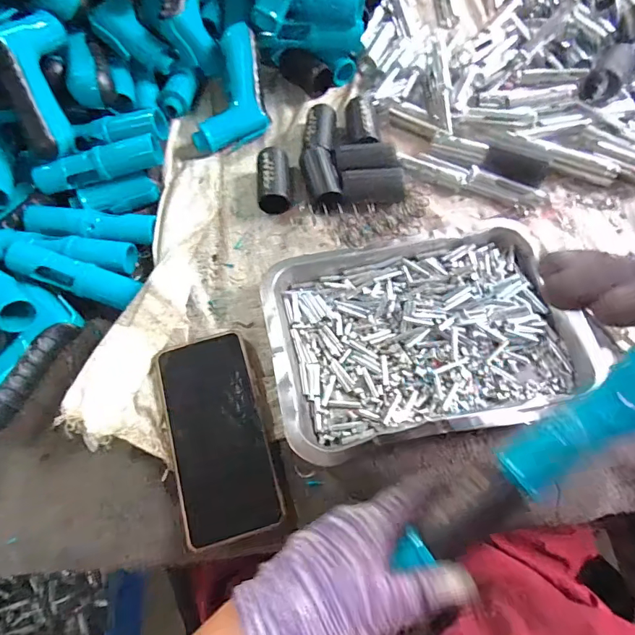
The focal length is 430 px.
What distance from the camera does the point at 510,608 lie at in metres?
0.23

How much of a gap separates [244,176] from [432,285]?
0.23 meters

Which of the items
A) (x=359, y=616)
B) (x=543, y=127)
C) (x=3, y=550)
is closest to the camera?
(x=359, y=616)

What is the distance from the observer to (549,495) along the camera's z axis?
32.8 cm

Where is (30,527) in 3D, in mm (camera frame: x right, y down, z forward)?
(-223, 163, 332)

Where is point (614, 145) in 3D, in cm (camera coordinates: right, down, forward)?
(31.2, -18.1, 44.9)

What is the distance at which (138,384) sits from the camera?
36.4 centimetres

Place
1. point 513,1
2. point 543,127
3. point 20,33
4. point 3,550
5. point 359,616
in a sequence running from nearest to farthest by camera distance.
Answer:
point 359,616
point 3,550
point 20,33
point 543,127
point 513,1

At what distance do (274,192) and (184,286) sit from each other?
0.416ft

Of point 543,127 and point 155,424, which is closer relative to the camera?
point 155,424

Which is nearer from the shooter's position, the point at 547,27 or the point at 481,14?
the point at 547,27

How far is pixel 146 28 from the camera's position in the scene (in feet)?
1.50

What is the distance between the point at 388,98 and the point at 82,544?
1.687 ft

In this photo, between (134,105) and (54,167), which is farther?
(134,105)

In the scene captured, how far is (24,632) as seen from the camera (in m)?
0.69

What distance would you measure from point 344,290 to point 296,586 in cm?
23.5

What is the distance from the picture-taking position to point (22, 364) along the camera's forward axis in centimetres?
36.0

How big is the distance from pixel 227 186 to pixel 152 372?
0.21 meters

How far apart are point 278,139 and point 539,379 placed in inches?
14.47

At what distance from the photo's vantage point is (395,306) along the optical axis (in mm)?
380

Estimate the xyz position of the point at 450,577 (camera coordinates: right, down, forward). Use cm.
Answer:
(7.2, 14.1, 23.2)

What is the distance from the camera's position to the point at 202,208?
0.45 m

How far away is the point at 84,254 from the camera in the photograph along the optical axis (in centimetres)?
39.9
